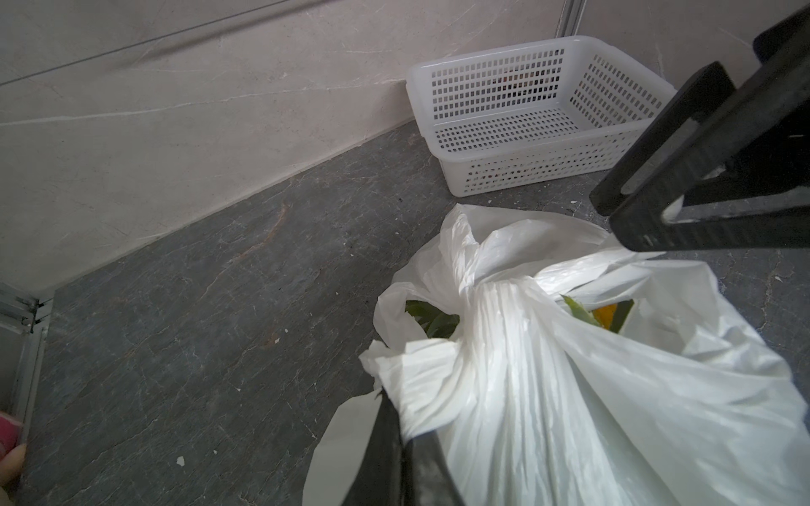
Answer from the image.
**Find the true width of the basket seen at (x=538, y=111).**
347 mm

